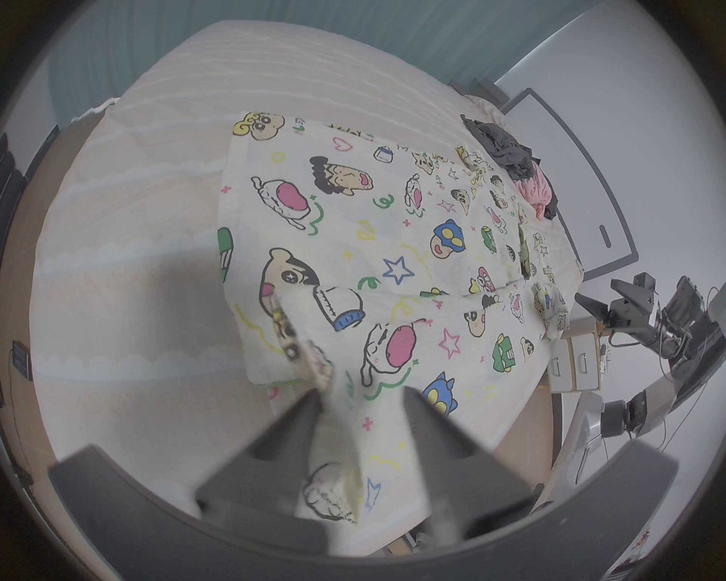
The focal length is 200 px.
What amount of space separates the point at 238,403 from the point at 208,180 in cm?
16.0

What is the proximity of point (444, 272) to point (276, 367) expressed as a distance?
6.52 inches

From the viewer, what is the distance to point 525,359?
0.661 feet

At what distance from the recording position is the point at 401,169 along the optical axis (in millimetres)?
206

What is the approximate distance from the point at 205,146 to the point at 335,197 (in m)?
0.134

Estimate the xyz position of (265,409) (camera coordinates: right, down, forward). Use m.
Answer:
(-0.056, 0.069, 0.096)

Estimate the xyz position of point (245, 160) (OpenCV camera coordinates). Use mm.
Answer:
(-96, -108, 129)

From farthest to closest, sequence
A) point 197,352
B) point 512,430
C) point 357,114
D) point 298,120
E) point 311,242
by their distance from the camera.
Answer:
point 357,114 → point 512,430 → point 298,120 → point 311,242 → point 197,352

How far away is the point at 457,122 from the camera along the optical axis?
45.9cm

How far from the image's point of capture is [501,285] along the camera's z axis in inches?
9.46

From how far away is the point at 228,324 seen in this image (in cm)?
10.2

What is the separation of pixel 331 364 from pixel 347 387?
1.7 centimetres

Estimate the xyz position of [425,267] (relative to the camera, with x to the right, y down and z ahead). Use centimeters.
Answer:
(5.9, -2.1, 17.7)

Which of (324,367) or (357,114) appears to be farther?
(357,114)

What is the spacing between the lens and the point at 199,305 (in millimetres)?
97

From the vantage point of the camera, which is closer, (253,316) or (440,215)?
(253,316)

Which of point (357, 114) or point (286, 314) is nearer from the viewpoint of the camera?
point (286, 314)

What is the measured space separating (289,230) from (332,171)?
0.257 ft

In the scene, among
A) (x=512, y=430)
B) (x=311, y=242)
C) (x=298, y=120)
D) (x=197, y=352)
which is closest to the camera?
(x=197, y=352)

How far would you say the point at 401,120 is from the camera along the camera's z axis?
0.274 meters

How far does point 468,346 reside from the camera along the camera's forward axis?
0.515 ft

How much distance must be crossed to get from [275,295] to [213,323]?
0.043m

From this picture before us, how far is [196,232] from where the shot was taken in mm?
106
